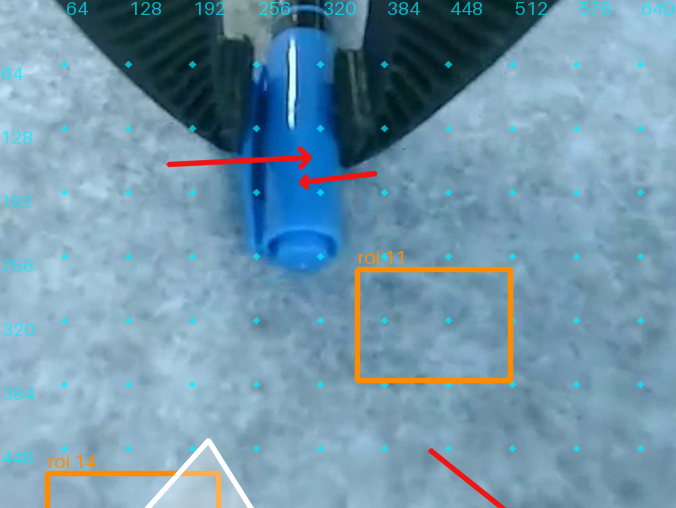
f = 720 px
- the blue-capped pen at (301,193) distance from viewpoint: 118 mm
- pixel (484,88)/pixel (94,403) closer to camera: pixel (94,403)
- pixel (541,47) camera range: 147 mm
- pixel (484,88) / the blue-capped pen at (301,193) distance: 45 mm
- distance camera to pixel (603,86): 145 mm
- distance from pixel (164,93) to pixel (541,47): 80 mm
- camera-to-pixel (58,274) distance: 110 mm
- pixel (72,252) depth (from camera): 113 mm
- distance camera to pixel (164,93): 103 mm
